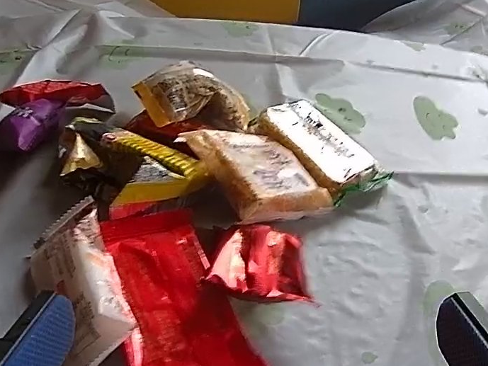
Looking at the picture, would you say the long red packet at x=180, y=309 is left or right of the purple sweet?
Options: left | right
right
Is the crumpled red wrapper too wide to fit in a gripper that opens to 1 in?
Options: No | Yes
Yes
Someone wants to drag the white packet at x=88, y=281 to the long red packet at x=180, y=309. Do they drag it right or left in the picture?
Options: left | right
right
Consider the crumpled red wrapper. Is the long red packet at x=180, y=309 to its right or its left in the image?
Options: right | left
left
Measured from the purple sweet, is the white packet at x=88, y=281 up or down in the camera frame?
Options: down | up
down
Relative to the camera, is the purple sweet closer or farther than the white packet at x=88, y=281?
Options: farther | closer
farther
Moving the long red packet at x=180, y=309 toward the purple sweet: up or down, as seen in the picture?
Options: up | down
up
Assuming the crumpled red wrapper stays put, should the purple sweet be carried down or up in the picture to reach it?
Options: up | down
down
